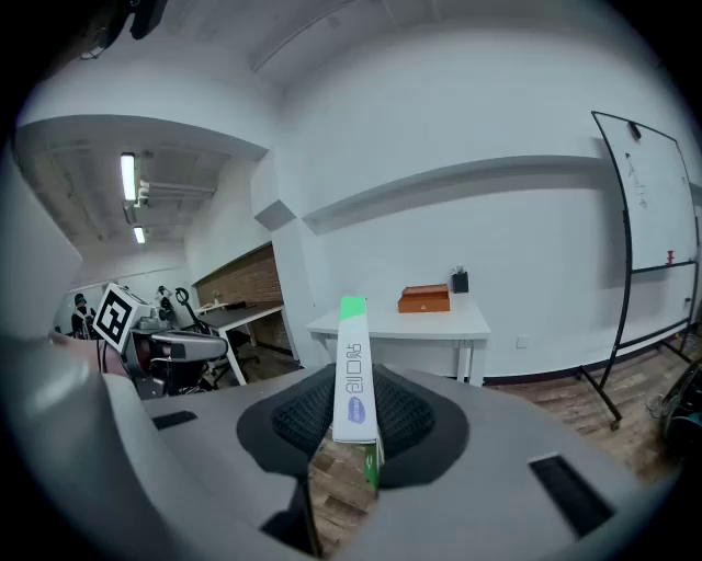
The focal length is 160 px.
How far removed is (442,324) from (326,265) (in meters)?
1.15

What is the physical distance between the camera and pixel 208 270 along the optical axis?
289.9 centimetres

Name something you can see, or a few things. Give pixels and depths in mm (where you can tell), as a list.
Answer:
- stand (654, 197)
- small dark cup (460, 282): 963 mm

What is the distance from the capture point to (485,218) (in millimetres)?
874

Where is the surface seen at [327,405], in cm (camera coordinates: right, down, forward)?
(-1.6, 7.6, 8.6)

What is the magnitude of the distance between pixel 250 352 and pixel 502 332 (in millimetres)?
3244

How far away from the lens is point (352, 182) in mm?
1089

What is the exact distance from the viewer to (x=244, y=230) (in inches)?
76.74

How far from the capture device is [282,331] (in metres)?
2.17

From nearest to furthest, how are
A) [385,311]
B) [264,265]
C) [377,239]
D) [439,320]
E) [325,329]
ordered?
[439,320] < [325,329] < [385,311] < [377,239] < [264,265]

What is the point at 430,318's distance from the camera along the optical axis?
0.69 metres

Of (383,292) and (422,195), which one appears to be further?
(383,292)

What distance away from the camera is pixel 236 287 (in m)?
2.63

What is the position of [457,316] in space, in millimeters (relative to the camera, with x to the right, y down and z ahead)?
(458, 152, 648)

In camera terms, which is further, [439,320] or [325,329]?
[325,329]

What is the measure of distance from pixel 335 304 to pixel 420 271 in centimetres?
83.2

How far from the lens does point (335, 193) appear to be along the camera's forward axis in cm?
116.9

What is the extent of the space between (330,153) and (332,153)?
2.3 cm
